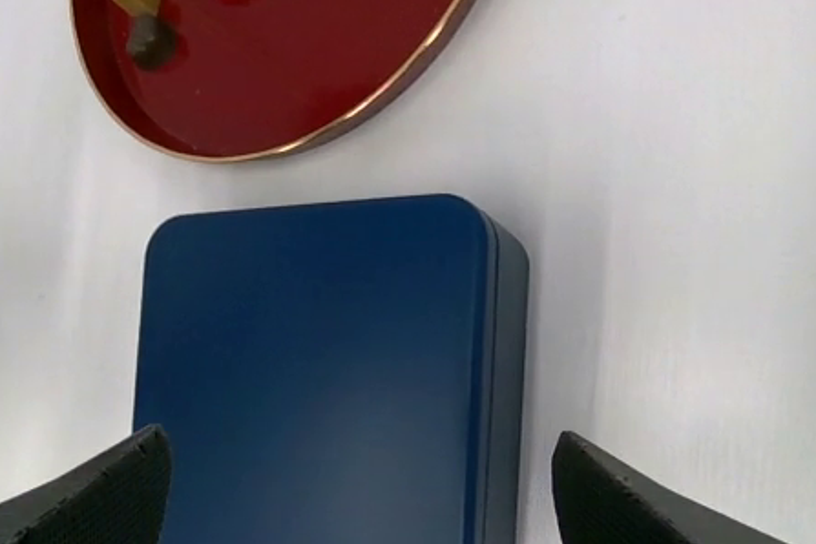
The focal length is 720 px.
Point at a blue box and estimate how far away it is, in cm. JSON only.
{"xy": [329, 353], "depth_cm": 31.0}
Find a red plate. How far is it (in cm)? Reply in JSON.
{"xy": [269, 75], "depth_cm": 41.2}
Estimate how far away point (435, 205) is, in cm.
29.4
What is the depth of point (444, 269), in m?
0.290
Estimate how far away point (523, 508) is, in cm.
33.2
